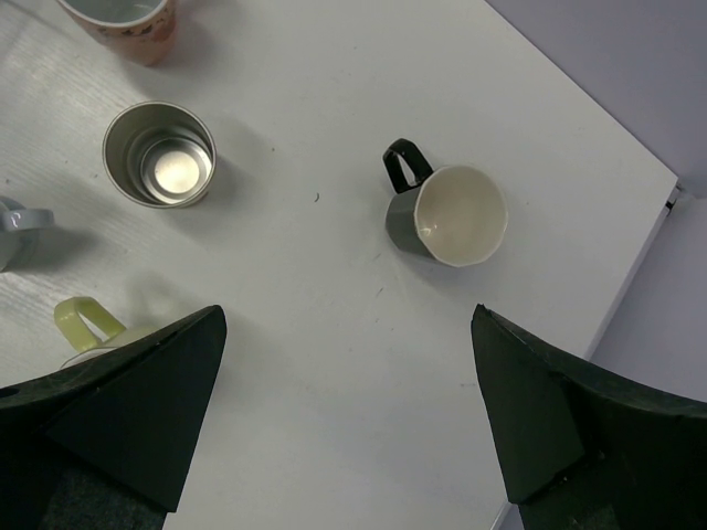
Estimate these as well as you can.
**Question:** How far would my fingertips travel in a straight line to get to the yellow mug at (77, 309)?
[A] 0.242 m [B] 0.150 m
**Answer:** A

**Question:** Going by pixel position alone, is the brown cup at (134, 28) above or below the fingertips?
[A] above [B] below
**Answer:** A

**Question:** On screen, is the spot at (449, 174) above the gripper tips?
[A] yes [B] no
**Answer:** A

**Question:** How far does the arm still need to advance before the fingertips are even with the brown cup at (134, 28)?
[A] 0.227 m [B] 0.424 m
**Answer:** A

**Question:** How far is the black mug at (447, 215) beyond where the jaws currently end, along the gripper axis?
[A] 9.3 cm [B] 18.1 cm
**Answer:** B

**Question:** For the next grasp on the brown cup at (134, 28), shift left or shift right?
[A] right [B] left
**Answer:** B

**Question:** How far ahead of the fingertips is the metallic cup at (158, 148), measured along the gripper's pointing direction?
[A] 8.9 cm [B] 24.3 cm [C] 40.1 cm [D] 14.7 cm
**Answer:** B

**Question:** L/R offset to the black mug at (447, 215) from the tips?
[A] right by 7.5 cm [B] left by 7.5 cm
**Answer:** A

